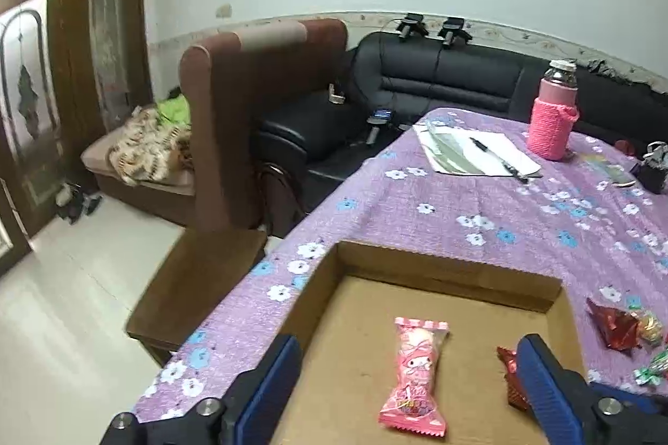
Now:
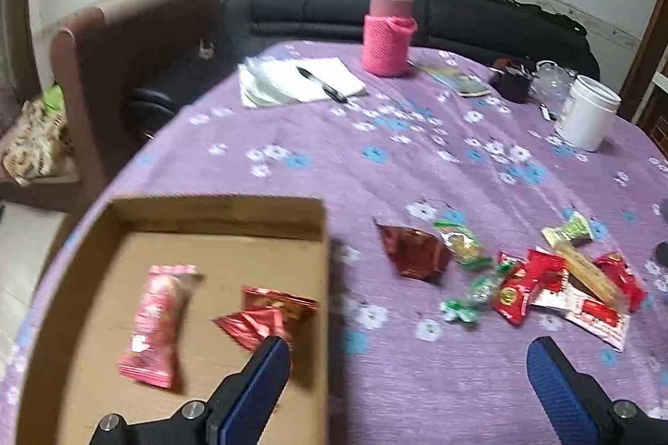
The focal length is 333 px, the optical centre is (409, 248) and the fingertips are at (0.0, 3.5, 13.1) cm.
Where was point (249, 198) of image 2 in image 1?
[499, 269]
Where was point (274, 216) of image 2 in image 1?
[514, 288]
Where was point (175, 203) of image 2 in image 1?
[419, 261]
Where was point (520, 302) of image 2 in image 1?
out of view
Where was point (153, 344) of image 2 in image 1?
[427, 395]
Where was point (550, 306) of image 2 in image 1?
out of view
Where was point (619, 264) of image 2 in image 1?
out of view
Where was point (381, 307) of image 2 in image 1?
[596, 372]
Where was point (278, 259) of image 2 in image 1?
[511, 325]
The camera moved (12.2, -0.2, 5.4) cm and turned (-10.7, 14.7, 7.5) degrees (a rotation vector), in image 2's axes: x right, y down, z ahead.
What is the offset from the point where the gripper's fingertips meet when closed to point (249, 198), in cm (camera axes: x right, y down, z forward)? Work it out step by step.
Match in image 1: (499, 269)
Lens distortion: too large to triangulate
Depth ≈ 22.7 cm
Right of the camera ≈ -11.9 cm
Down from the camera ≈ -3.7 cm
From the fingertips = (right, down, depth) - fingertips = (-11.9, -3.7, 22.7) - (0.0, 3.5, 13.1) = (-11.9, -7.2, 9.6) cm
Between the fingers? no
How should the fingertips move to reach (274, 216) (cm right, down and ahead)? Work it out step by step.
Match in image 1: (514, 288)
Lens distortion: too large to triangulate
Depth ≈ 24.0 cm
Right of the camera ≈ -10.4 cm
Down from the camera ≈ -2.4 cm
From the fingertips = (right, down, depth) - fingertips = (-10.4, -2.4, 24.0) - (0.0, 3.5, 13.1) = (-10.4, -5.9, 10.9) cm
Between the fingers? no
